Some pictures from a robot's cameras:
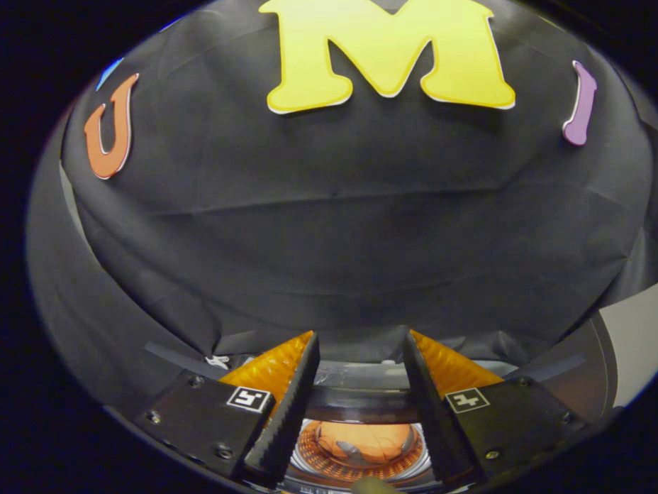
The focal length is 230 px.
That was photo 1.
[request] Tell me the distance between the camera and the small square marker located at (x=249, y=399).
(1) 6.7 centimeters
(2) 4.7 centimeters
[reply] 1
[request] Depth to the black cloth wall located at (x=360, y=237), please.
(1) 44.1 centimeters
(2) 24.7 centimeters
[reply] 1
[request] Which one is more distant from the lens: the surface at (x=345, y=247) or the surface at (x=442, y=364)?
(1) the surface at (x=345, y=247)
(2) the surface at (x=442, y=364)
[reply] 1
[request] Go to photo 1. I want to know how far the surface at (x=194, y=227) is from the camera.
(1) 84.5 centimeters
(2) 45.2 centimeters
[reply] 2
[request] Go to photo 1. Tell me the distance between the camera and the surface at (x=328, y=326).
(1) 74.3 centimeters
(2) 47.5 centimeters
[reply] 1
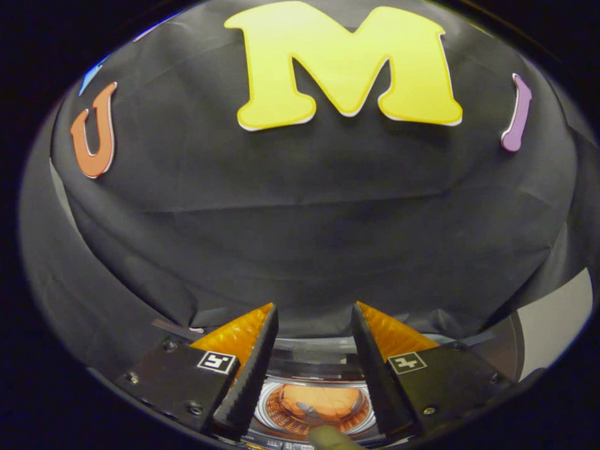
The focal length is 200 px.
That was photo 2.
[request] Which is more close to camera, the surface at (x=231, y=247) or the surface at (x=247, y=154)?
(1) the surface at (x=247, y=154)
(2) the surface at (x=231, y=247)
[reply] 1
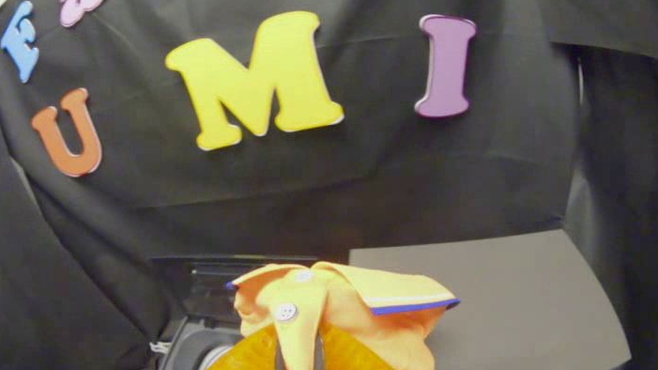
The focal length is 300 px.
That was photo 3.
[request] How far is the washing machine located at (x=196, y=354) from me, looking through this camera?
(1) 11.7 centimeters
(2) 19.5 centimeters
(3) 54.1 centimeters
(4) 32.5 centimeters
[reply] 3
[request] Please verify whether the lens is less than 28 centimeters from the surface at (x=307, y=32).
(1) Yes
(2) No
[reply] 2
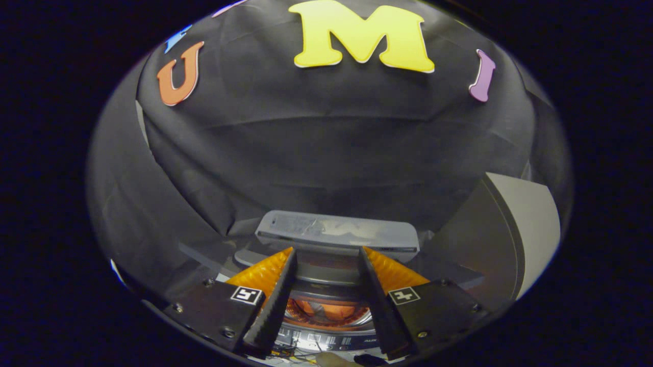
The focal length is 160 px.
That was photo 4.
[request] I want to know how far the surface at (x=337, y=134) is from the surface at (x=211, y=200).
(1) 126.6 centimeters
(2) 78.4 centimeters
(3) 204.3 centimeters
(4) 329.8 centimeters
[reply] 2
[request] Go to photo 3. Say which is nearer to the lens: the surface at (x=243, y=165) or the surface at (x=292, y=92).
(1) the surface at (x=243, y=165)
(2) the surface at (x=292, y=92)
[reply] 2
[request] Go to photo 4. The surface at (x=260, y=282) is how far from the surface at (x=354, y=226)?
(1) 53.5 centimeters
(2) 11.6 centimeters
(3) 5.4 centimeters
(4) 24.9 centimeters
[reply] 4
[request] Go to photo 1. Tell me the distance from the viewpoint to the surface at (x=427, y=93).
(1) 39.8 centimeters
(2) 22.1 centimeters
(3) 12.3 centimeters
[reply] 2
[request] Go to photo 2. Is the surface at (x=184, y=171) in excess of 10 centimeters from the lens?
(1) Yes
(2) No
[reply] 1
